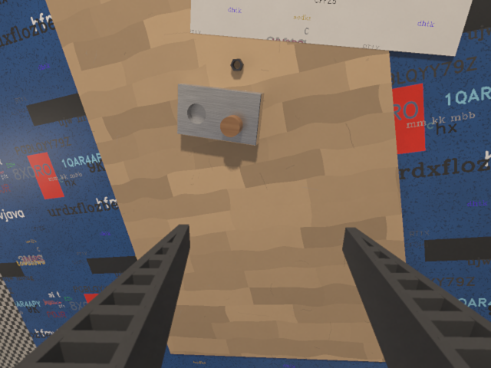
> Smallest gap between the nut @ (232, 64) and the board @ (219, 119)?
Approx. 0.015 meters
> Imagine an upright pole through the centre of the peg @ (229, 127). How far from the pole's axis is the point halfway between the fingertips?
Approx. 0.062 meters
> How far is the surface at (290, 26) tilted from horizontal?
Approx. 0 deg
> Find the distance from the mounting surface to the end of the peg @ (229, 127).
Approx. 0.011 meters
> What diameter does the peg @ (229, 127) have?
Approx. 0.017 meters
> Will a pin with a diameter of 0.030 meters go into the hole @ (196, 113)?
No
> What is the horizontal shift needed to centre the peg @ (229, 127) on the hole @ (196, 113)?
Approx. 0.035 meters
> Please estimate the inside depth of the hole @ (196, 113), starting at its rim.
Approx. 0.008 meters
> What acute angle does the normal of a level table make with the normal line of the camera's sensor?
Approx. 24 deg
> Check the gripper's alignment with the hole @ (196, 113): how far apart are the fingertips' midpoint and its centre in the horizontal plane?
Approx. 0.097 meters
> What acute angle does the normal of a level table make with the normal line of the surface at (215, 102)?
Approx. 0 deg
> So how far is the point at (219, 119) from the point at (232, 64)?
Approx. 0.047 meters
